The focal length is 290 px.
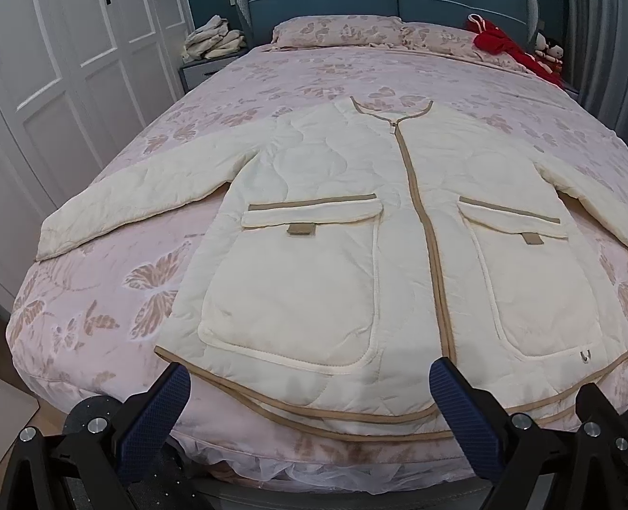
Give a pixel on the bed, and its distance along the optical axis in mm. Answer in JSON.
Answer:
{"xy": [83, 309], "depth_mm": 289}

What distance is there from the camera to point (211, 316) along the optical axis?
25.1 cm

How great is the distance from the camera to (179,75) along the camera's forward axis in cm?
158.9

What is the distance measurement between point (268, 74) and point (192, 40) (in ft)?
3.767

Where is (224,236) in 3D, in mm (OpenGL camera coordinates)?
(-103, 22, -325)

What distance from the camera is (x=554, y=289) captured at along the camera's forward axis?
0.234 metres

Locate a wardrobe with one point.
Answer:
(22, 109)

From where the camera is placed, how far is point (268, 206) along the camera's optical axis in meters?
0.360

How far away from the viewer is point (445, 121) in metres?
0.491

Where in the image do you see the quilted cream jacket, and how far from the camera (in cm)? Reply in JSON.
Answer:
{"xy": [356, 253], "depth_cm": 28.7}

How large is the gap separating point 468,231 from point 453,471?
0.860 ft

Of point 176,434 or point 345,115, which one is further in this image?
point 345,115

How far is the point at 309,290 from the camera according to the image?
26.1cm

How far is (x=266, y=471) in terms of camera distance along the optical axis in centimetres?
21.7

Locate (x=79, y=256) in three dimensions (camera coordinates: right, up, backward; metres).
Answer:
(-0.372, 0.005, -0.357)

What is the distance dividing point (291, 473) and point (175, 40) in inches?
89.49

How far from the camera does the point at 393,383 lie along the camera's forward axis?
0.205 metres

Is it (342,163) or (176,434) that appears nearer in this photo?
(176,434)

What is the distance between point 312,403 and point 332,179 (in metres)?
0.284

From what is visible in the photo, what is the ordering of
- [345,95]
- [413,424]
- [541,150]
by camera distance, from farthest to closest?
1. [345,95]
2. [541,150]
3. [413,424]
